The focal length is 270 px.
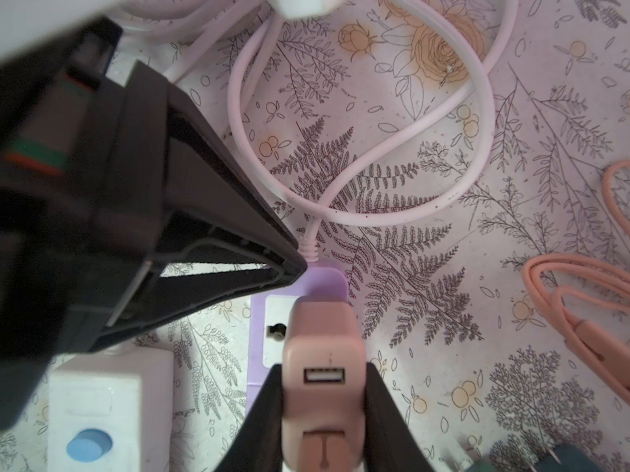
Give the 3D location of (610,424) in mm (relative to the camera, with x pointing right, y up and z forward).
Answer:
(173, -103, 151)

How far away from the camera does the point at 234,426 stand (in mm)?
166

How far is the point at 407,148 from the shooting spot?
158 mm

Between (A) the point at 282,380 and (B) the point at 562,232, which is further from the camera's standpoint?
(B) the point at 562,232

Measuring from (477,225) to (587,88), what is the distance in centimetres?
10.1

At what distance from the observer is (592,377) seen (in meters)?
0.15

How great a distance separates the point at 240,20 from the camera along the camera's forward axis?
15.6 cm

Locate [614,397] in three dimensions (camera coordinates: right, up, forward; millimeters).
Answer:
(175, -88, 151)

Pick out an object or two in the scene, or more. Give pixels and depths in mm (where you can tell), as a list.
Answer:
- purple strip (302, 290)
- plug (321, 339): 80 mm

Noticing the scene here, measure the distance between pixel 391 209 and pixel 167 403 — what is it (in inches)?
6.74

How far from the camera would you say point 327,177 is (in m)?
0.16

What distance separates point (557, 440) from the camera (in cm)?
15.3

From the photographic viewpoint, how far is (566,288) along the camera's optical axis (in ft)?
0.49

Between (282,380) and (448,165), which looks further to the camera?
(448,165)

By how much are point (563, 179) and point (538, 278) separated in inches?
2.27

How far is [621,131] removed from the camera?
0.491 feet

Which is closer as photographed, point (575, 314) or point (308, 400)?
point (308, 400)

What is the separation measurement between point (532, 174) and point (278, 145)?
15.4 centimetres
